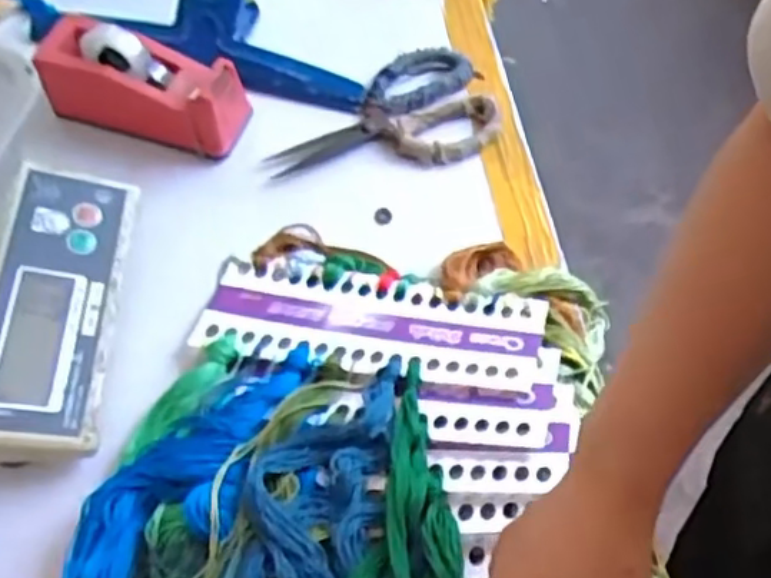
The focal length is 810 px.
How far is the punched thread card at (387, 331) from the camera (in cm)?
57.8
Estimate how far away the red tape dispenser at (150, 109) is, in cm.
65.6
